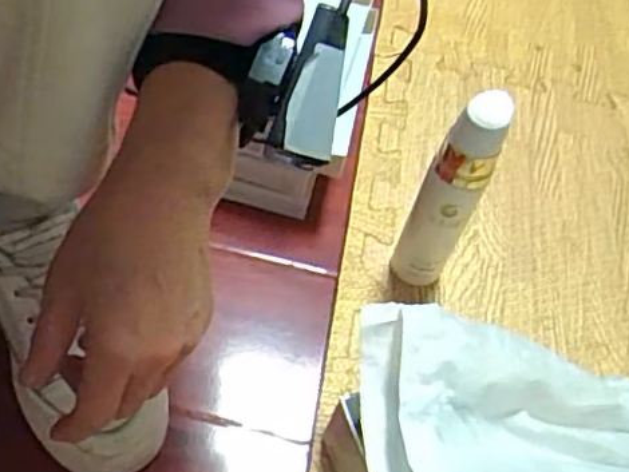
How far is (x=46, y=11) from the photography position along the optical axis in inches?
11.33

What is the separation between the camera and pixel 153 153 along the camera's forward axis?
0.336 metres

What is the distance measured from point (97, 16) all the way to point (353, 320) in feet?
1.063

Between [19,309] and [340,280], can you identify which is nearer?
[19,309]

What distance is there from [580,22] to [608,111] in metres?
0.122

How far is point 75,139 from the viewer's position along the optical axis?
34.1cm

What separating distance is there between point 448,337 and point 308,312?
0.533ft

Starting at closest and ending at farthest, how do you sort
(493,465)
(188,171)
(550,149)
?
(188,171) < (493,465) < (550,149)

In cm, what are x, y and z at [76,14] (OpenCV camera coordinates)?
(-9.1, -8.5, 29.2)

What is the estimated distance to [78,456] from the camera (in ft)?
1.500

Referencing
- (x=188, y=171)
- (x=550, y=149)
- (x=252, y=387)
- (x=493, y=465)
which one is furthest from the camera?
(x=550, y=149)

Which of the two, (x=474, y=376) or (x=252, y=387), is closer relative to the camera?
(x=474, y=376)

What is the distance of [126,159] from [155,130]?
19mm

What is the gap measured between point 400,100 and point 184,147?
42.0 cm

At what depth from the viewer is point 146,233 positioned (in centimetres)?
33.8

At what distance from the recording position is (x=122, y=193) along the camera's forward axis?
33.7 centimetres

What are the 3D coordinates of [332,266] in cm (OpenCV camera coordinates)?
(1.4, 2.5, 61.2)

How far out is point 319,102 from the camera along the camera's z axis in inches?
13.84

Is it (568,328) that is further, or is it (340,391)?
(568,328)

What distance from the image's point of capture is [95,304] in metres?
0.337

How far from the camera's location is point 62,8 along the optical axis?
0.943ft

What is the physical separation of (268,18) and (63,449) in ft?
0.957

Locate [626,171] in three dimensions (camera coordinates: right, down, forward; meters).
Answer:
(0.276, -0.056, 0.705)
